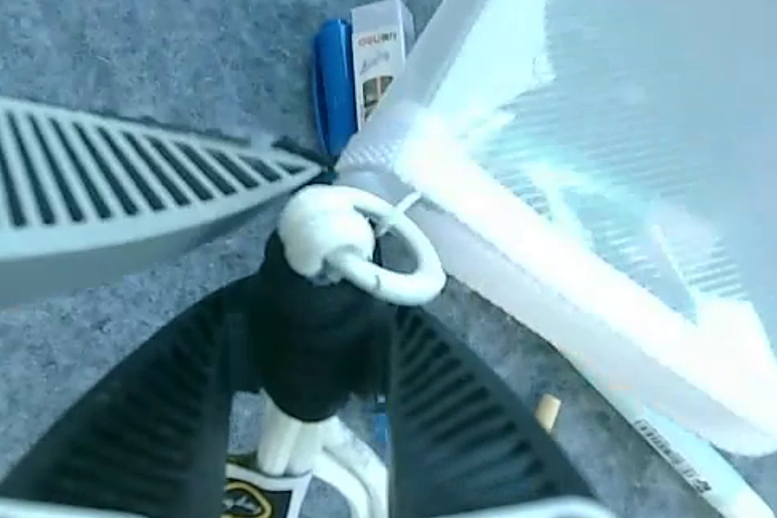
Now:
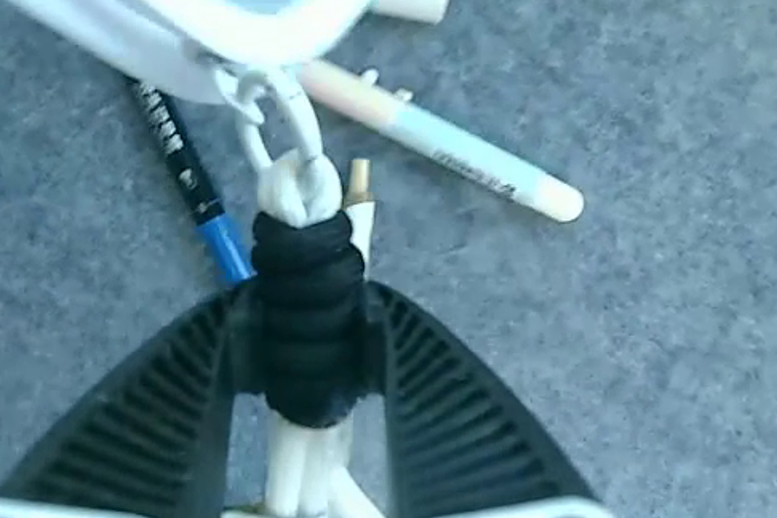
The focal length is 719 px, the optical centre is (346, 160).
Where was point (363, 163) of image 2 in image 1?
[555, 402]
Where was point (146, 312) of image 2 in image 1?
hidden
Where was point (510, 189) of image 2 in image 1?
[705, 487]
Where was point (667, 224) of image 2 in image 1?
out of view
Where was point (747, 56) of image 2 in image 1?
out of view
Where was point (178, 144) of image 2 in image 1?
hidden
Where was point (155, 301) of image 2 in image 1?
hidden
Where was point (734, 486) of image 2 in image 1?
out of view
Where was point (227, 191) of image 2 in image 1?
hidden
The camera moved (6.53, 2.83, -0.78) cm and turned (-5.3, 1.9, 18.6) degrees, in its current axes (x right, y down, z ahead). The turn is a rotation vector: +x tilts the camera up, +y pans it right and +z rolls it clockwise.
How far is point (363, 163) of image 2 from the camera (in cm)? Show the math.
In image 1: (555, 402)
Lens distortion: small
Corrected for the turn = (555, 402) rotated by (5.3, -1.9, -18.6) degrees = (579, 257)
Disparity in x = 579 - 363 = 216 px
Pixels from centre = 579 - 346 = 233 px
Depth = (focal length · move right - pixels from centre · move ahead) / disparity = (719 · 6.53 - 233 · (-0.78)) / 216 = (4695.07 - (-181.74)) / 216 = 4876.81 / 216 = 22.6 cm
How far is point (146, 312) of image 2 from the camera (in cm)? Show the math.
In image 1: hidden, so can't triangulate
Estimated depth ≈ 22.9 cm
